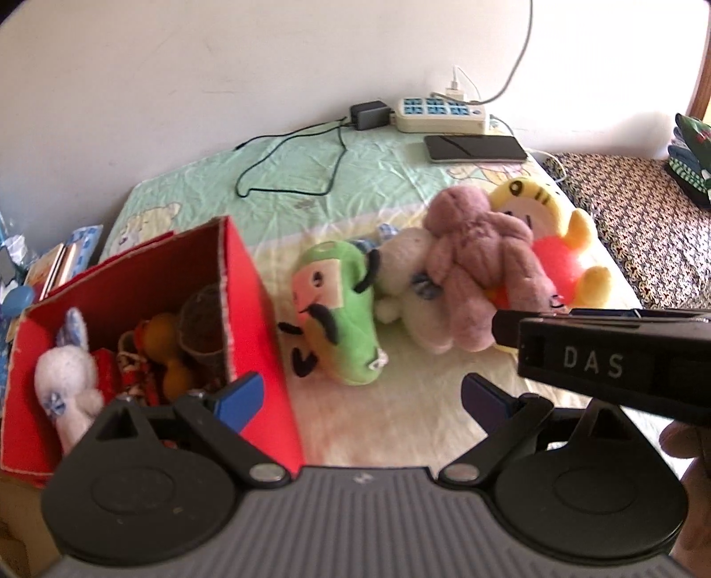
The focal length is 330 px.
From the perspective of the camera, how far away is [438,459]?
24.4 cm

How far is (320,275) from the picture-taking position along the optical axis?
27.3 centimetres

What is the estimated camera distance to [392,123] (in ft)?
1.801

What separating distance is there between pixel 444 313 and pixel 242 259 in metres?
0.176

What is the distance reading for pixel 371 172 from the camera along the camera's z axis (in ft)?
1.529

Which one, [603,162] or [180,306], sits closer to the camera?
[180,306]

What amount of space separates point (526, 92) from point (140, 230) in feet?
2.700

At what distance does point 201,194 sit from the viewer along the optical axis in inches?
19.33

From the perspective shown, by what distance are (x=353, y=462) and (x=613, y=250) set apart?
604mm

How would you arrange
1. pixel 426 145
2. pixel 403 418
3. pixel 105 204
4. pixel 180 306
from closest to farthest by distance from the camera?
pixel 403 418, pixel 180 306, pixel 426 145, pixel 105 204

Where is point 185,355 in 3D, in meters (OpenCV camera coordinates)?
(-0.177, 0.059, 0.286)

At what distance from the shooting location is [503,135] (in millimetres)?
492

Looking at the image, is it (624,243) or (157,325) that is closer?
(157,325)

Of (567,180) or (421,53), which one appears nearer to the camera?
(421,53)

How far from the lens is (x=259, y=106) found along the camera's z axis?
1.702ft

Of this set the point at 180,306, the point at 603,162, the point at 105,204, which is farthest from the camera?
the point at 603,162

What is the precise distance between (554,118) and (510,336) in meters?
0.766

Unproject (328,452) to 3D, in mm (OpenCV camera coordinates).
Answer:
(-32, 133, 256)

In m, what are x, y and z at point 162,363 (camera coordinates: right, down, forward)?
(-0.204, 0.068, 0.281)

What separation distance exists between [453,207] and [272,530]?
27.5 centimetres

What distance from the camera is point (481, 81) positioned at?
54.7 centimetres

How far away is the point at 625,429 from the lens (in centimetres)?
6.4
